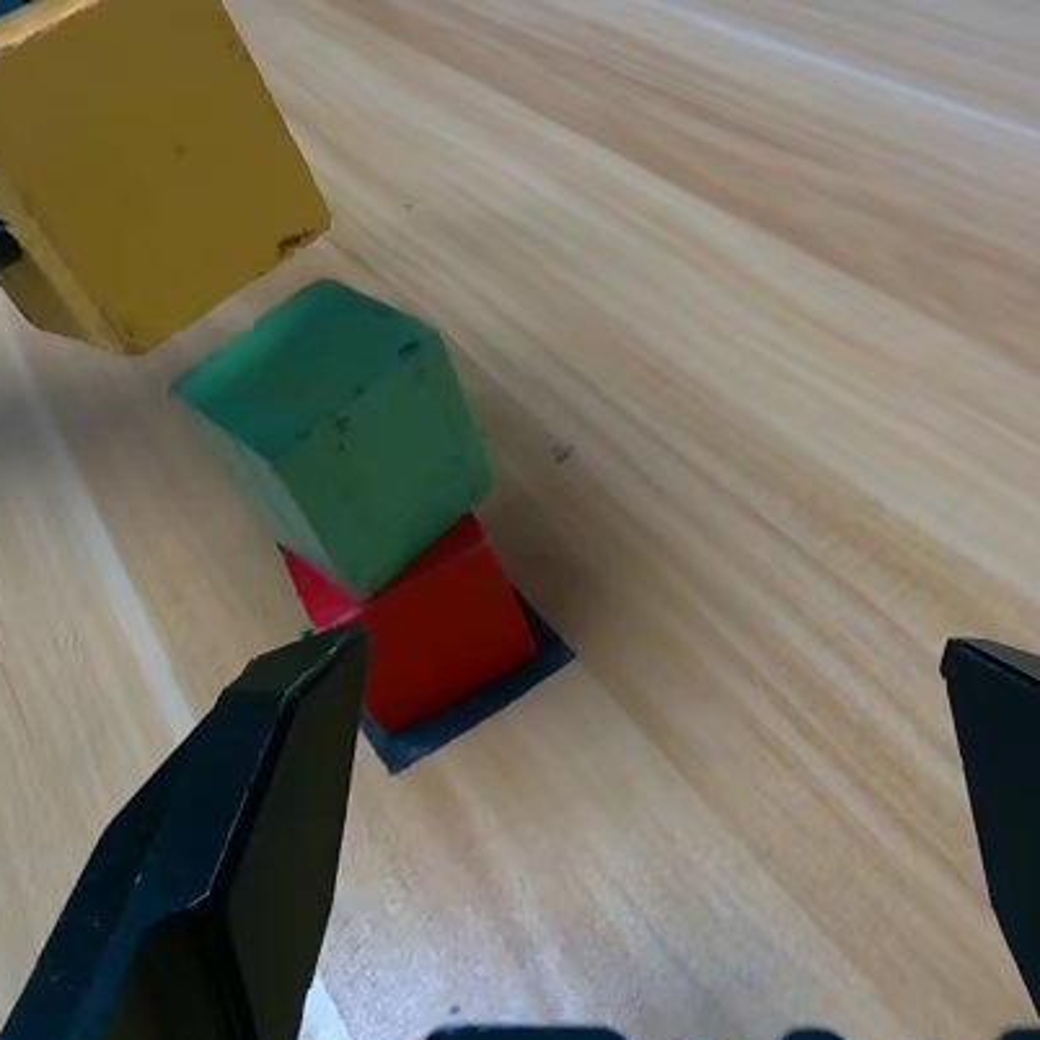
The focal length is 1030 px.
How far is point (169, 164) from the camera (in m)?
0.136
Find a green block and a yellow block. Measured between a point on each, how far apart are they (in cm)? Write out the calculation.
Green block: pixel (335, 402), depth ≈ 17.7 cm
Yellow block: pixel (115, 128), depth ≈ 13.1 cm
Difference across the image ≈ 3.1 cm
Depth difference = 17.7 - 13.1 = 4.6 cm
Distance = sqrt(difference across the image^2 + depth difference^2) = sqrt(3.1^2 + 4.6^2) = 5.5 cm
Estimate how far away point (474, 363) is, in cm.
31.2
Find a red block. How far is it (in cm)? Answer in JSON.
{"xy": [443, 627], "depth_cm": 21.5}
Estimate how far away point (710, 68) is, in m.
0.397
